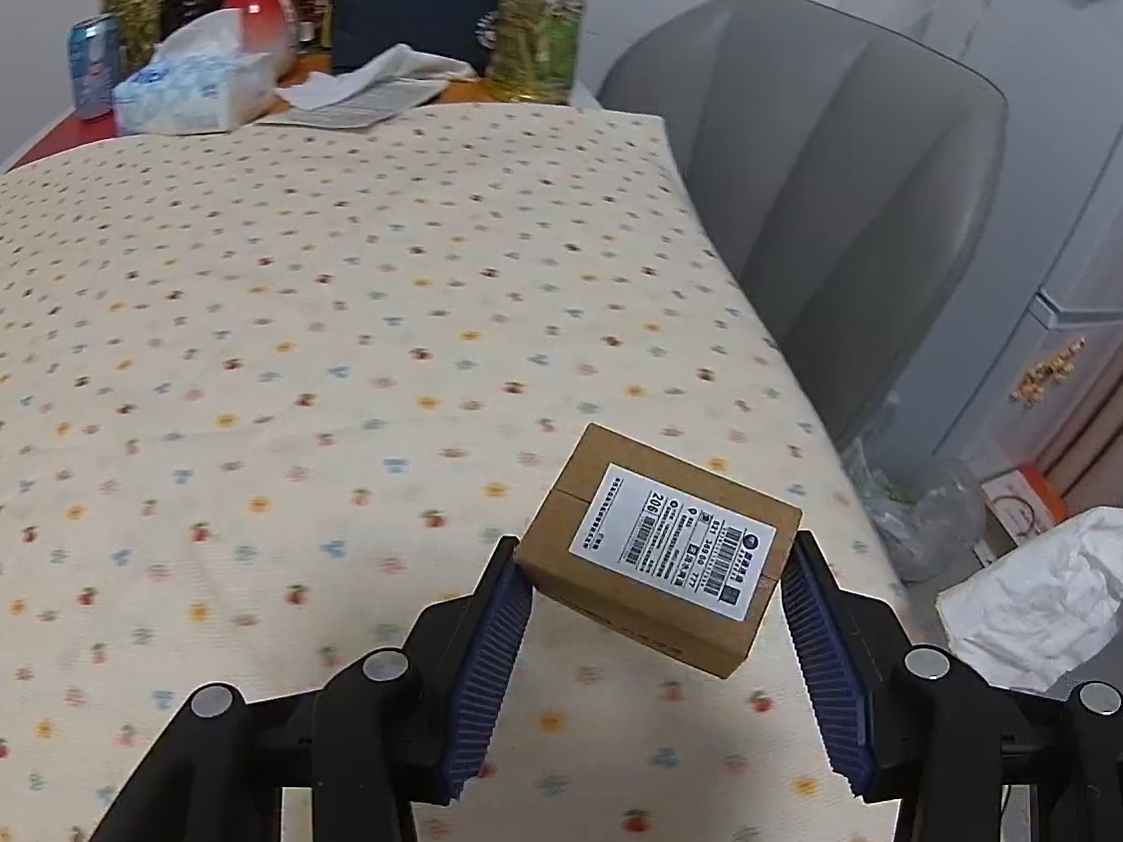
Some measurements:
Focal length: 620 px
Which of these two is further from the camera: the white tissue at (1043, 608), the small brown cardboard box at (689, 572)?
The white tissue
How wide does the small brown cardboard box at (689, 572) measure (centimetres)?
4.4 cm
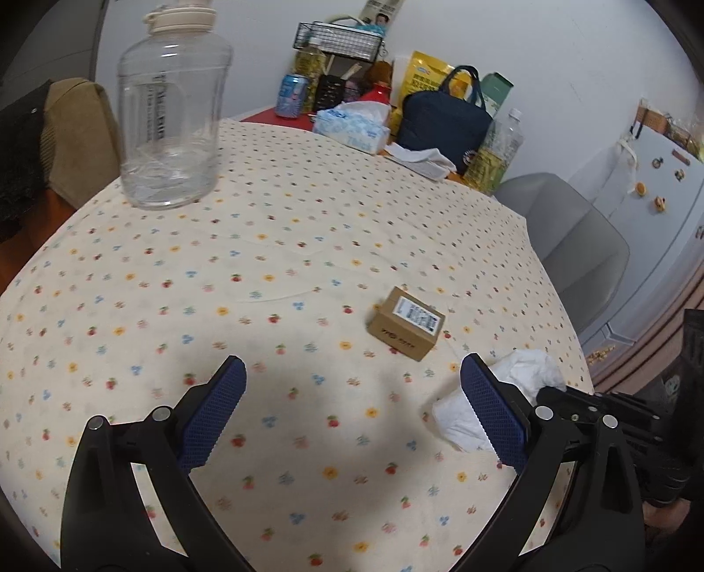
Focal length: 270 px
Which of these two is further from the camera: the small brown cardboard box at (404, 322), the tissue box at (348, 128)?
The tissue box
